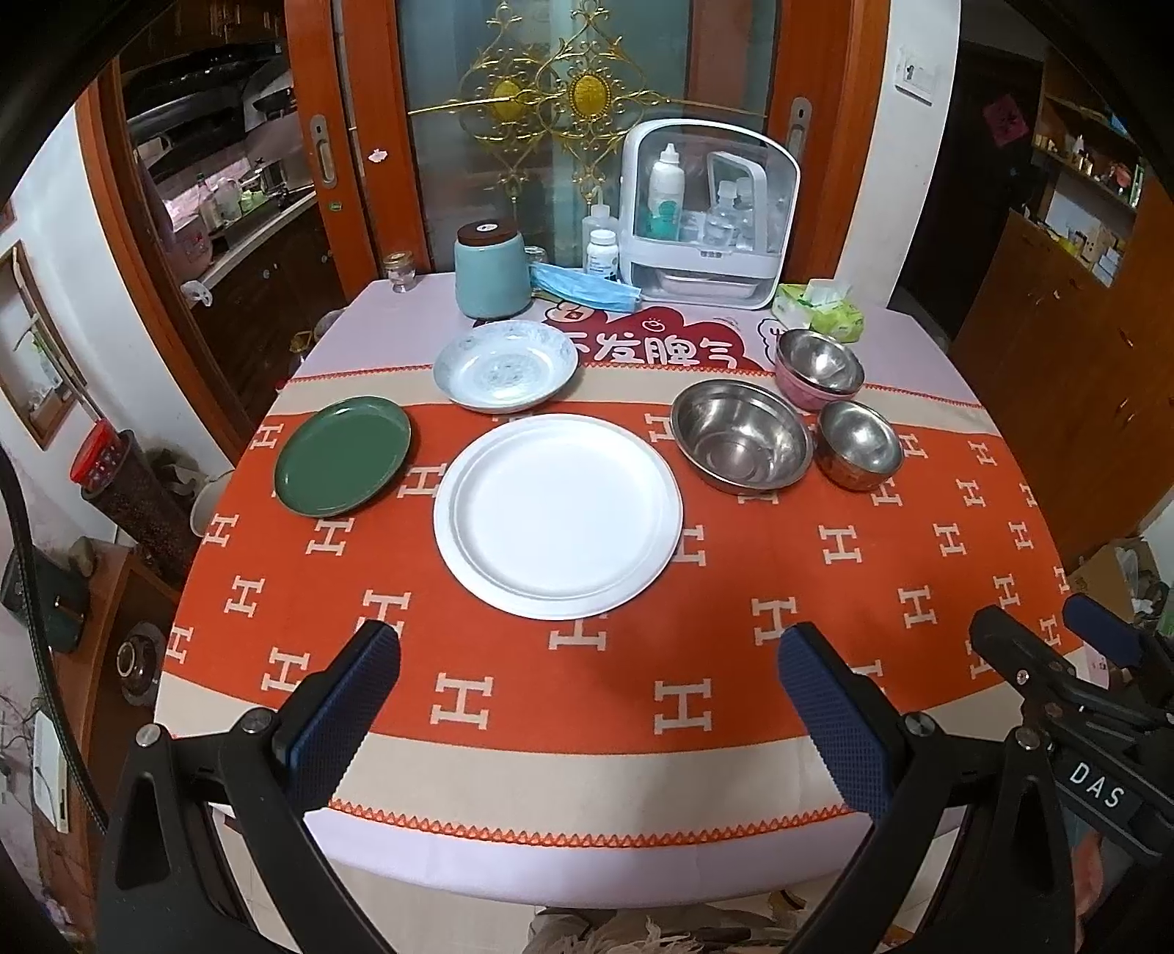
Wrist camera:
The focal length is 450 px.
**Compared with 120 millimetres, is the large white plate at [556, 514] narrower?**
no

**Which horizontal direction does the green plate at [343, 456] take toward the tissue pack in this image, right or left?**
right

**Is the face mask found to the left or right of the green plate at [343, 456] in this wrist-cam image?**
right

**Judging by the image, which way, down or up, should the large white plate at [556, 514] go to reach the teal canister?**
up

